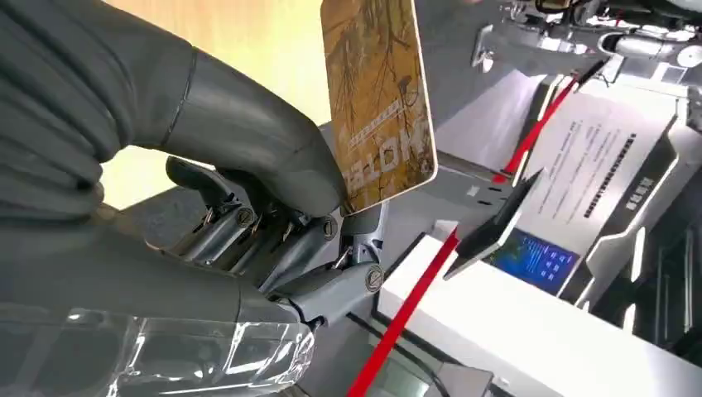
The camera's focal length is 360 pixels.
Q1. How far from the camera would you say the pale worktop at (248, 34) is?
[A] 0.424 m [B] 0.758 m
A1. A

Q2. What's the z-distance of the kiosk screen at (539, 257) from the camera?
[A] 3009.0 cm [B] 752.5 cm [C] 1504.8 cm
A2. B

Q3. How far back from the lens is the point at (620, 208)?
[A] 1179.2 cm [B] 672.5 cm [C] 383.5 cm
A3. B

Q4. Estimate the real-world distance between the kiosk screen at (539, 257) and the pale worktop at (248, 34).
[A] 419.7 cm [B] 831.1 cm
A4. B

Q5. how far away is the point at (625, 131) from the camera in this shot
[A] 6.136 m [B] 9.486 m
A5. A

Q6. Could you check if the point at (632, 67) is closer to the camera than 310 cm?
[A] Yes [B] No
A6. B

